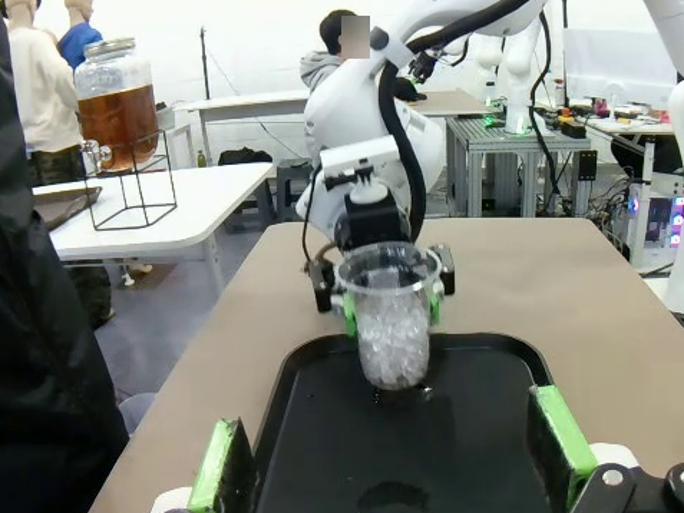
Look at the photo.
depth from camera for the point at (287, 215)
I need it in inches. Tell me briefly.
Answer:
The camera sees the point at (287, 215) at a depth of 142.0 inches.
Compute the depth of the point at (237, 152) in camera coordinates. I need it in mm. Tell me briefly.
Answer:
The camera is separated from the point at (237, 152) by 3583 millimeters.
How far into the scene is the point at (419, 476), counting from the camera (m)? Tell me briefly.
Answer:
In this image, the depth of the point at (419, 476) is roughly 0.381 meters.
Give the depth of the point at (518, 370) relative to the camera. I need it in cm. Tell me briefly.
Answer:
The point at (518, 370) is at a depth of 49.4 centimeters.
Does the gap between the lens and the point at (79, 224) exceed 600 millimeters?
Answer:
yes
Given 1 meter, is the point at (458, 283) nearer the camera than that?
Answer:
yes
